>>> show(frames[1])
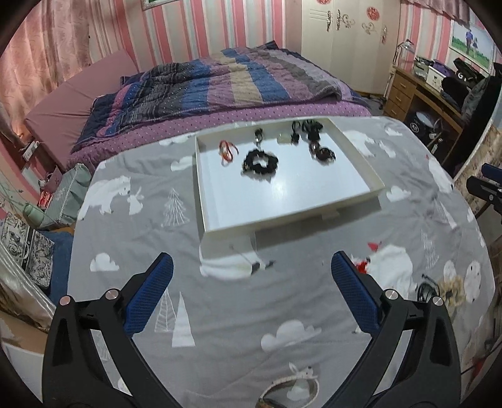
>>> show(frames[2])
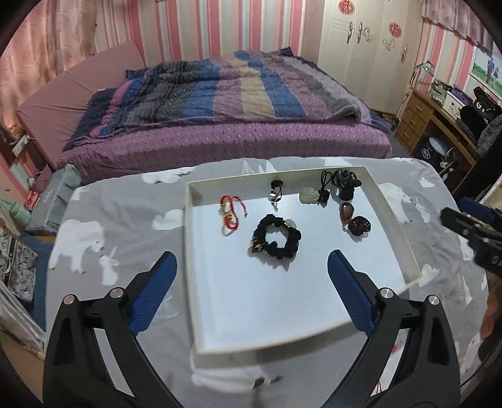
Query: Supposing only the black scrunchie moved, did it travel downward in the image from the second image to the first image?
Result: no
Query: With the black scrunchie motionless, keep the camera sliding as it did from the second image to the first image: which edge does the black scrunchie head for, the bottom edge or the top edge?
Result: the top edge
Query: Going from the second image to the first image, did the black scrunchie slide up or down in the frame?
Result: up
